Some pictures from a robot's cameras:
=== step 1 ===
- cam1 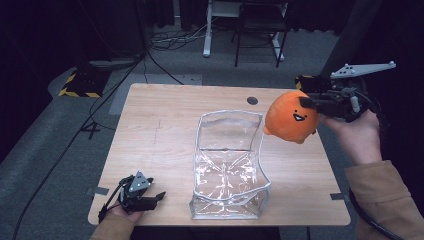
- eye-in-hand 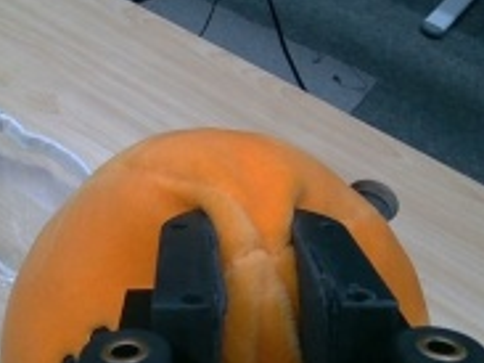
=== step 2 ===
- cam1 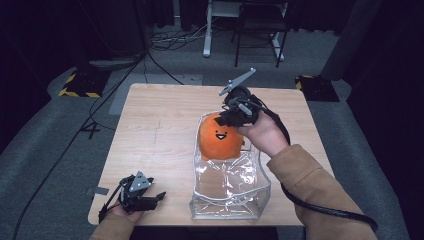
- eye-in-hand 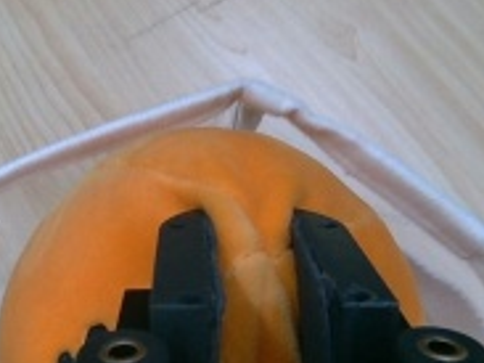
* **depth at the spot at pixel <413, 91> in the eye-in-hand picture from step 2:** 41 centimeters.
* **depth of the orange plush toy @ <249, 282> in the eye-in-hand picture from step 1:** 9 centimeters.
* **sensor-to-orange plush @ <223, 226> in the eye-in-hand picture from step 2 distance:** 10 centimeters.
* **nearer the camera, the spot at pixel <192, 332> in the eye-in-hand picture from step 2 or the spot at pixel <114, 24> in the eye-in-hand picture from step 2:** The spot at pixel <192, 332> in the eye-in-hand picture from step 2.
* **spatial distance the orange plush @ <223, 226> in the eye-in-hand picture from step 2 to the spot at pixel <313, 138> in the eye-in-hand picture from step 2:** 30 centimeters.
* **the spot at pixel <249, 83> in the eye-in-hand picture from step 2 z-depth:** 39 centimeters.
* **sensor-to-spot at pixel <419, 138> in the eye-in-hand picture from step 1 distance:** 147 centimeters.
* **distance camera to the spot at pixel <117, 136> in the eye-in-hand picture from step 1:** 55 centimeters.
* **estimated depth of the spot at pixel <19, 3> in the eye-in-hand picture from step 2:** 40 centimeters.
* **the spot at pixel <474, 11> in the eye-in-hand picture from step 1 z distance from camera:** 182 centimeters.
